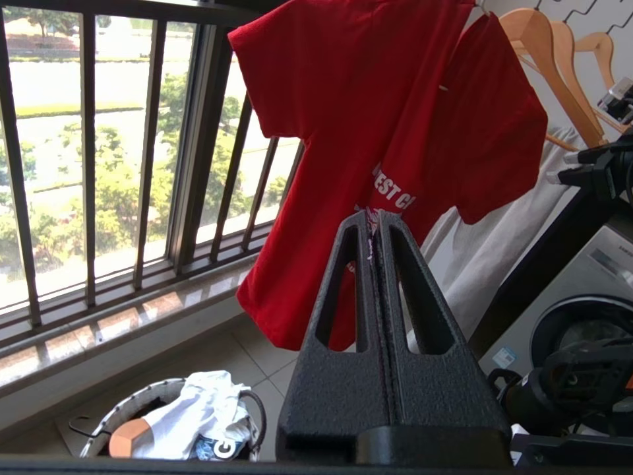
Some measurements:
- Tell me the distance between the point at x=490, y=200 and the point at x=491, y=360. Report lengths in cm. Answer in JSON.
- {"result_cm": 115.2}
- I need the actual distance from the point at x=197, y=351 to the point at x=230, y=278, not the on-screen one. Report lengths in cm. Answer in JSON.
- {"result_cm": 26.8}
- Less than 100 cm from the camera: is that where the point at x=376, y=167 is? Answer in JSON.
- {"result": true}
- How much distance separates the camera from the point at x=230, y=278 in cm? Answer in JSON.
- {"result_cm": 139.9}
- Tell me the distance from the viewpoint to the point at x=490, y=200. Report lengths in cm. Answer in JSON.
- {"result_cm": 68.2}
